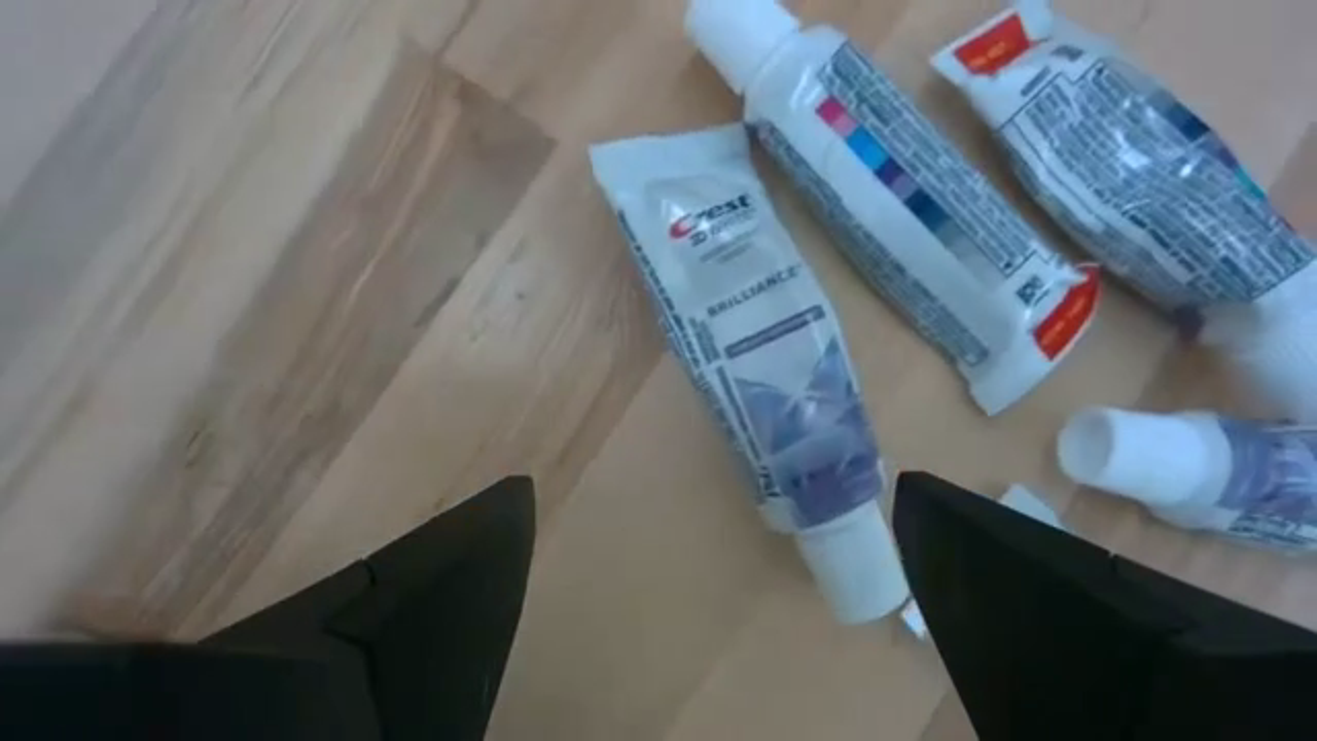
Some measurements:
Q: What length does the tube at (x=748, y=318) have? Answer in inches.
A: 4.0 inches
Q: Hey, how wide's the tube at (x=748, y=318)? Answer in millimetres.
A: 28 millimetres
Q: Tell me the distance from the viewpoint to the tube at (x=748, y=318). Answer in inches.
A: 4.7 inches
